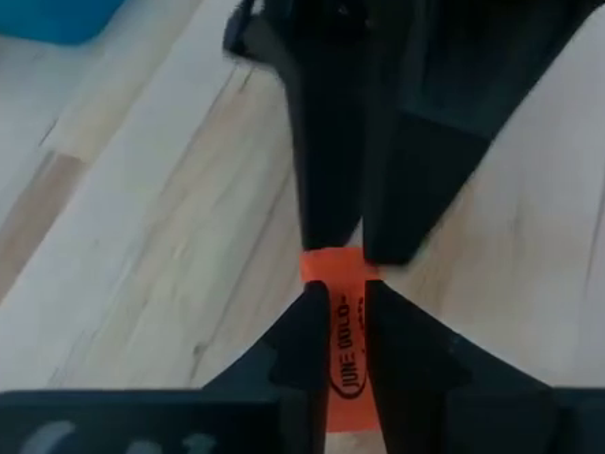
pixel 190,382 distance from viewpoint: 16.2 cm
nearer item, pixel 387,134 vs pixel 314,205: Pixel 387,134
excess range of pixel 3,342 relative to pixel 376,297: 8.8 cm
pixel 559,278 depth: 15.4 cm
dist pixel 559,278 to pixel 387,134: 9.8 cm
